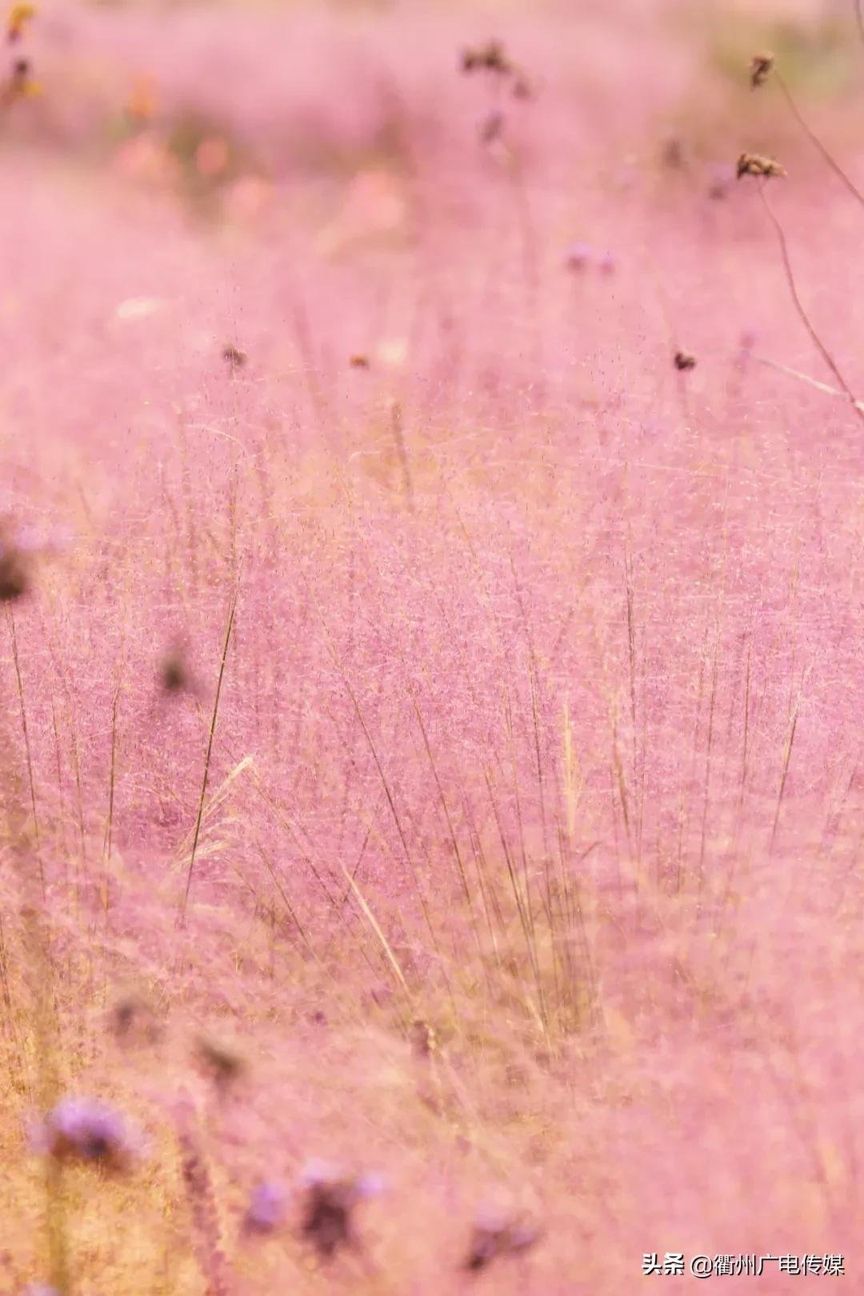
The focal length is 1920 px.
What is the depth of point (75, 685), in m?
1.07
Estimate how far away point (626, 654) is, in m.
1.06
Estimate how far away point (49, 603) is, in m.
1.10
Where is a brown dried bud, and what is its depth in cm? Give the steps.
Location: (499, 1241)
Endpoints: (466, 1258), (537, 1227)
Apparent span = √((537 − 466)² + (1258 − 1227)²) = 77 px
Real span ≈ 3.3 cm
Depth = focal length × real span / apparent span = 1920 × 3.3 / 77 = 82.3 cm
